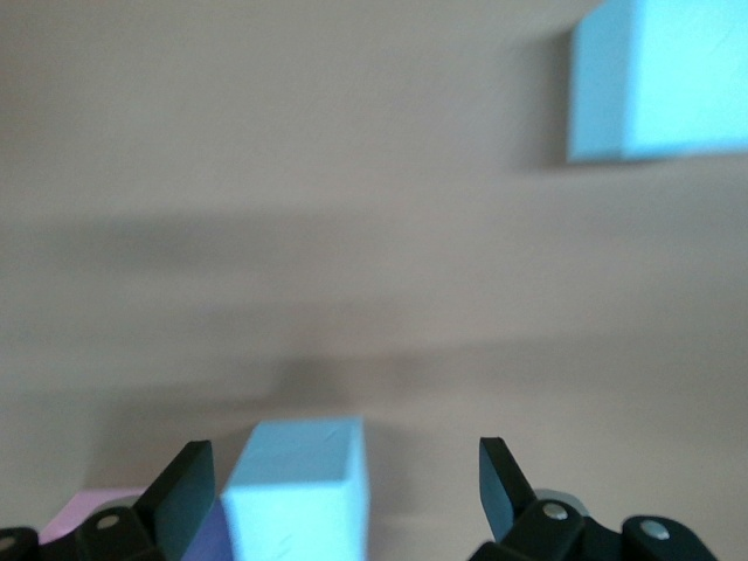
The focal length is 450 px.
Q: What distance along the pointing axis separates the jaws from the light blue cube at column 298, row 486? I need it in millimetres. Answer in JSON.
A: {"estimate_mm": 42}
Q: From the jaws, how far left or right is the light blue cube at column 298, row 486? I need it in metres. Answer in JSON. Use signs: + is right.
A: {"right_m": -0.025}
